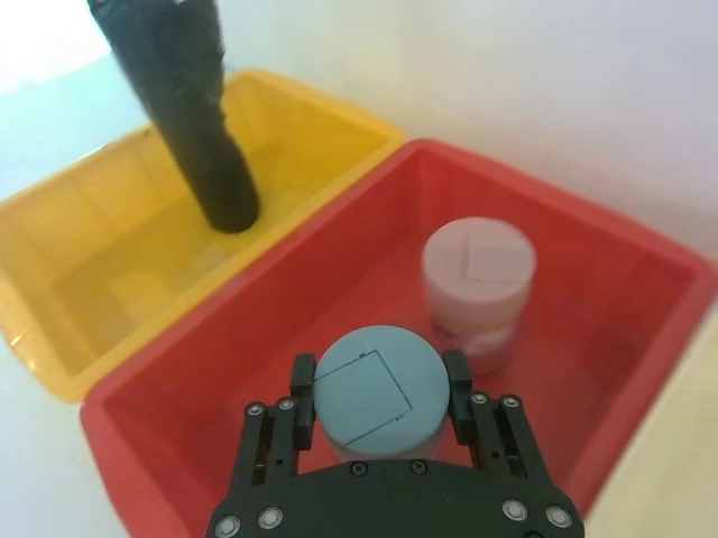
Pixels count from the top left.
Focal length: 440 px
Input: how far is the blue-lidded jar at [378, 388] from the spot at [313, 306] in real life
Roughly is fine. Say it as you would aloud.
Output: One hundred forty-four millimetres
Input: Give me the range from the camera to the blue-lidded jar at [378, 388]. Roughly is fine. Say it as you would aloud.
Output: One hundred fifty millimetres
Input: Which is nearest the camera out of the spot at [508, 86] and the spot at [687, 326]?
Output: The spot at [687, 326]
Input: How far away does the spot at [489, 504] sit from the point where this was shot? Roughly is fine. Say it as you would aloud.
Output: Ninety-seven millimetres
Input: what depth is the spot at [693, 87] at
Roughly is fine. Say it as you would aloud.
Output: Two hundred twenty-seven millimetres
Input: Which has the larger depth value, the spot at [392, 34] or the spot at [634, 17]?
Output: The spot at [392, 34]
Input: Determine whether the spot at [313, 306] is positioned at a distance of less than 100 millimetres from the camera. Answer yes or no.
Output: No
